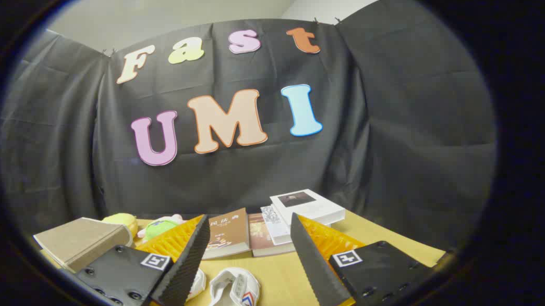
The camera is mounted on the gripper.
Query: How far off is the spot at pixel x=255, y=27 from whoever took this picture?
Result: 856 mm.
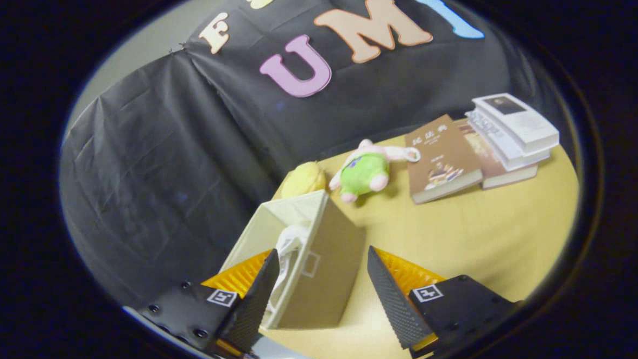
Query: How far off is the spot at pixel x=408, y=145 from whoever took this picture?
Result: 476 mm.
